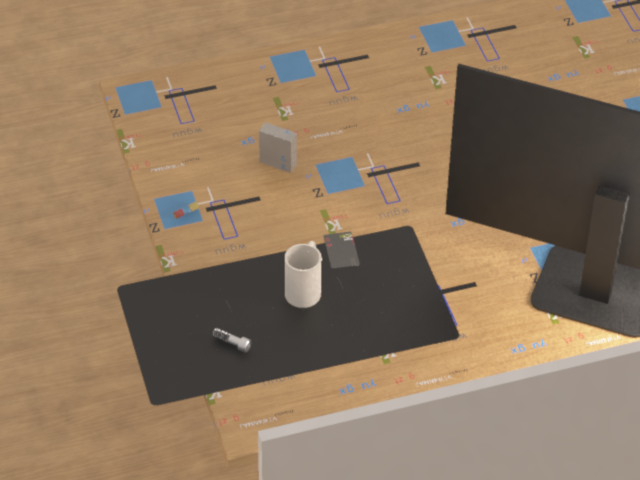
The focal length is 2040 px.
est. distance the card seen at <341, 250> to the box seen at <277, 147>: 25 cm.
distance from camera to the mug seen at <303, 275>: 367 cm.
farther item, point <267, 456> vs the card seen at <341, 250>: The card seen at <341, 250>.
the box seen at <277, 147> camera range: 393 cm.
distance camera to the bolt seen at <233, 340>: 366 cm.
depth at point <592, 309>: 372 cm.
